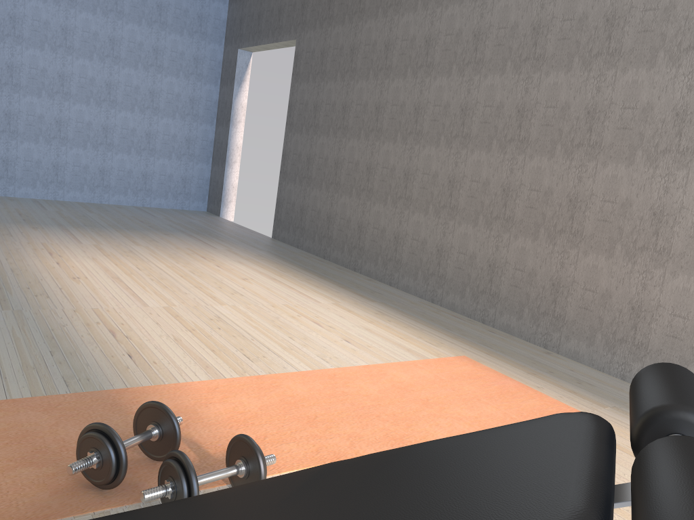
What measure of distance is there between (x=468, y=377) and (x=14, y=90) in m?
5.98

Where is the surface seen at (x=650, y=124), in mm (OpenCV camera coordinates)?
(1560, -695, 3091)

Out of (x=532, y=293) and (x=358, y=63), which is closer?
(x=532, y=293)

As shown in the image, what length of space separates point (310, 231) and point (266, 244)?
1.60ft

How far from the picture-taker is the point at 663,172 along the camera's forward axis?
3.03 meters

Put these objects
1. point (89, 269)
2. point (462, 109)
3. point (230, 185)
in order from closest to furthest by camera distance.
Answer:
point (89, 269)
point (462, 109)
point (230, 185)

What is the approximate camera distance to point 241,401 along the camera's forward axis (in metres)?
2.22

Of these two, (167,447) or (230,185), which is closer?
(167,447)

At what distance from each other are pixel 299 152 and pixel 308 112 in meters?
0.41

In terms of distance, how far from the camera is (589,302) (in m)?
3.35

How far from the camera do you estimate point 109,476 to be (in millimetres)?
1509

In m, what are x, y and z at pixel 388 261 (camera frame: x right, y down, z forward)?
(0.33, 0.01, 4.81)

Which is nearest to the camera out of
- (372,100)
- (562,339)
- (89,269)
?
(562,339)

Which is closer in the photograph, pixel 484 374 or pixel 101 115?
pixel 484 374

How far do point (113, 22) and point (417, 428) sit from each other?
6.42 meters

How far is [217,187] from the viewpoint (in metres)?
7.67

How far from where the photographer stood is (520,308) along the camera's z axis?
373 centimetres

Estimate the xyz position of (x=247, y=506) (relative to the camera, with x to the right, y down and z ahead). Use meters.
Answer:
(-0.13, 0.33, 0.81)

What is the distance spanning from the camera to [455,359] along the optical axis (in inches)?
123

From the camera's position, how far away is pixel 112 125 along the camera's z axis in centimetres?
708

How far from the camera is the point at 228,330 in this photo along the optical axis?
305 cm

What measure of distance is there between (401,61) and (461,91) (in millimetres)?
761

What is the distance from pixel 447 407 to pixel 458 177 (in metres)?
2.14
